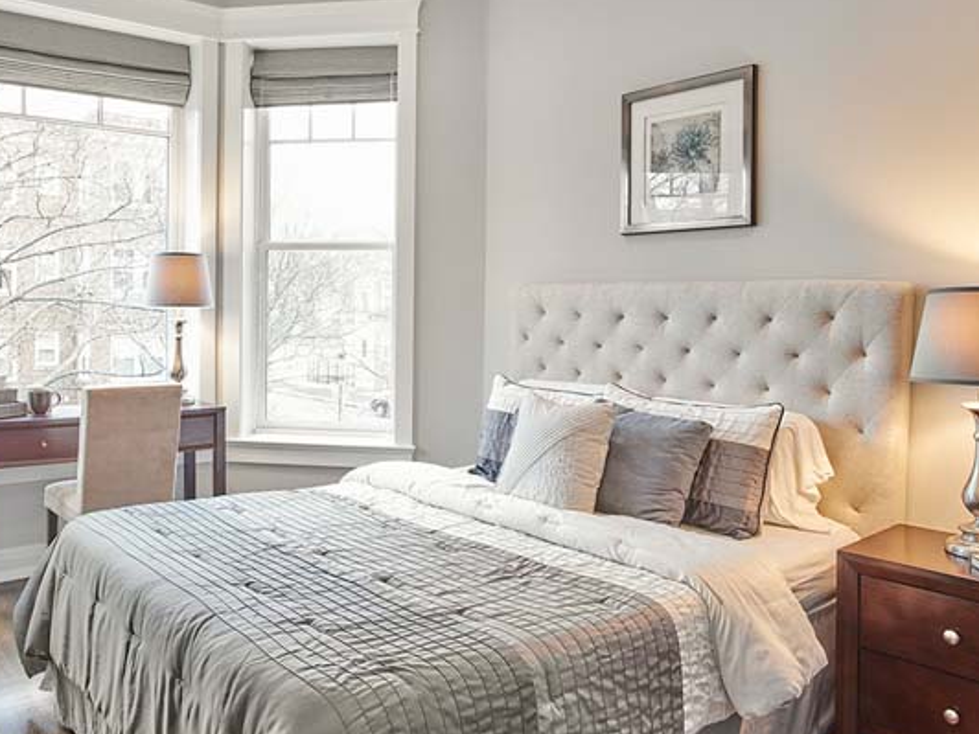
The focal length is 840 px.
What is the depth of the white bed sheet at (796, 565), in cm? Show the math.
Edges: (762, 525), (832, 599)
Real span ≈ 28.6 cm
Apparent span = √((832 − 762)² + (599 − 525)²) = 102 px
Distance = focal length × real span ÷ apparent span = 840 × 28.6 ÷ 102 = 235.5 cm
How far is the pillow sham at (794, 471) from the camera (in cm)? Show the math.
Edges: (805, 416), (790, 527)
Real span ≈ 34.9 cm
Apparent span = √((805 − 790)² + (527 − 416)²) = 112 px
Distance = focal length × real span ÷ apparent span = 840 × 34.9 ÷ 112 = 261.8 cm
